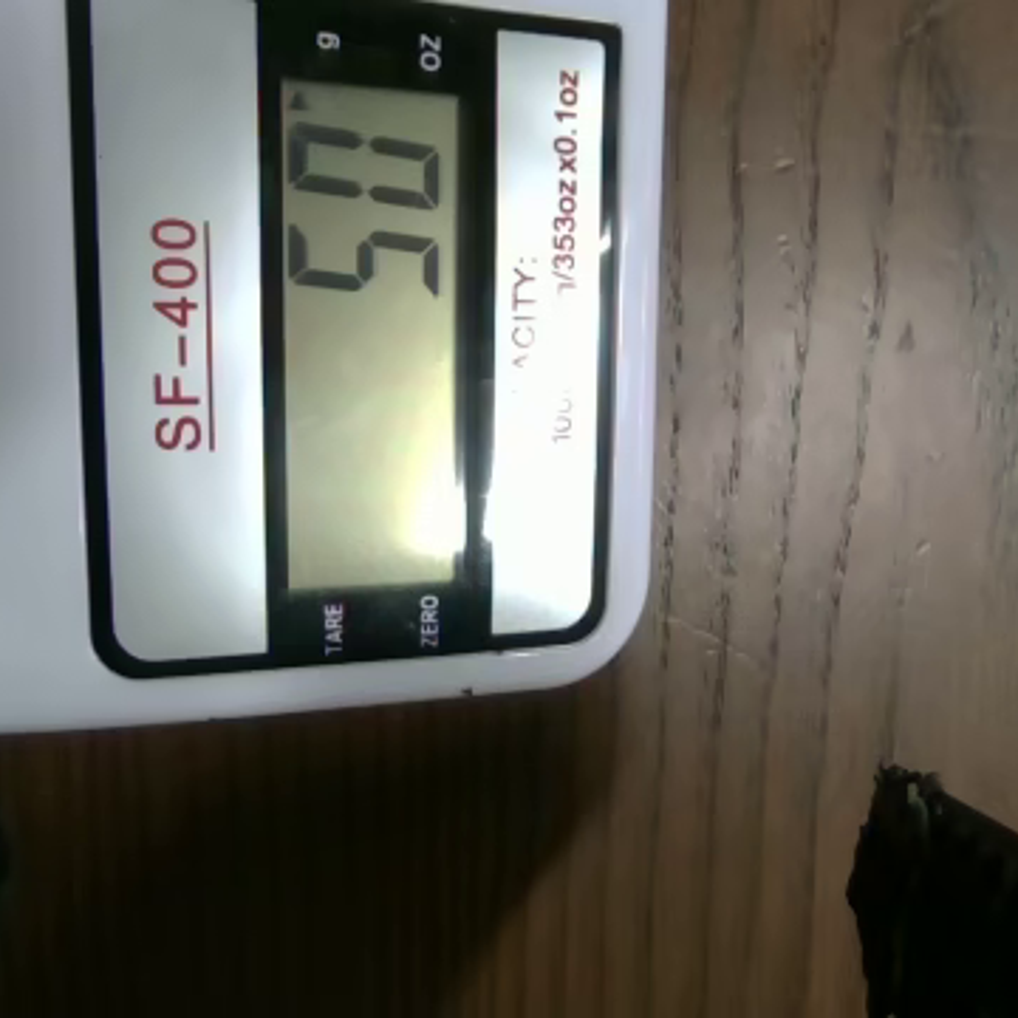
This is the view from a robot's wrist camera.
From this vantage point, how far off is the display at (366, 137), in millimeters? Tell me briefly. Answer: The distance from the camera to the display at (366, 137) is 93 mm.
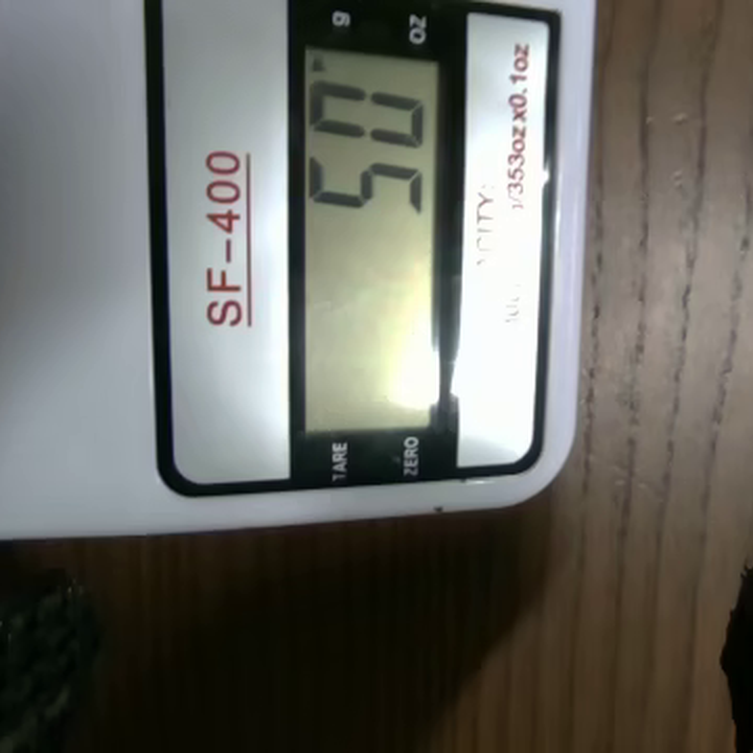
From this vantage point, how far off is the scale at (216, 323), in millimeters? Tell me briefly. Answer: The distance from the camera to the scale at (216, 323) is 90 mm.
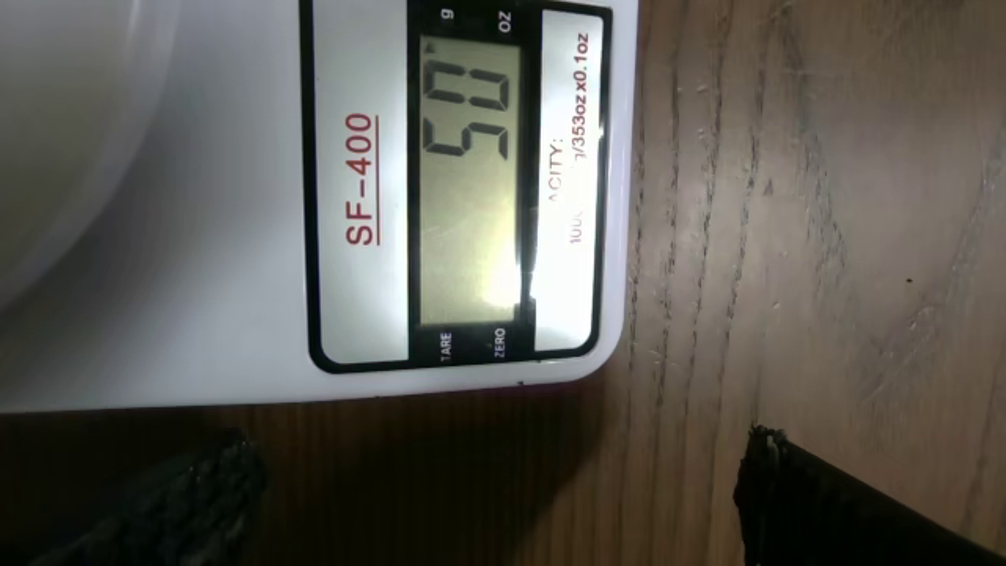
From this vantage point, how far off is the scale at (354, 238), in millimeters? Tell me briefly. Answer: The distance from the camera to the scale at (354, 238) is 90 mm.
